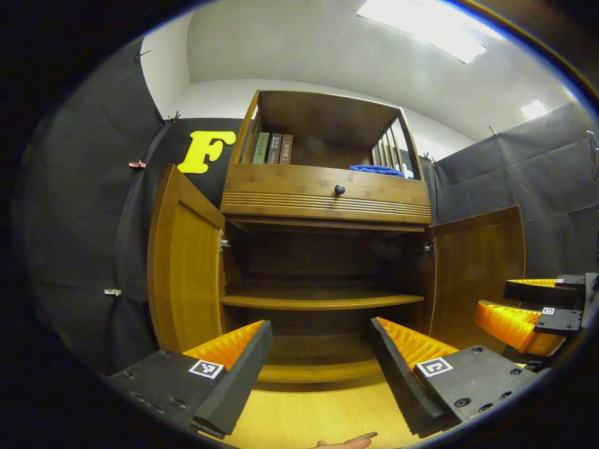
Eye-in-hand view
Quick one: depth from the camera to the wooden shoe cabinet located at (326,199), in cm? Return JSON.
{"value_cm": 48.4}
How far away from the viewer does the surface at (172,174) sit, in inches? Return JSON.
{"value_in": 7.3}
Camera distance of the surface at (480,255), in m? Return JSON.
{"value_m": 0.290}
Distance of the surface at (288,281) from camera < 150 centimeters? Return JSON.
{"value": true}
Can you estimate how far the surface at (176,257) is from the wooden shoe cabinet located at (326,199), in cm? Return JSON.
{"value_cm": 36.7}
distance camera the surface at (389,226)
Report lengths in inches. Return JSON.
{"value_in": 19.3}
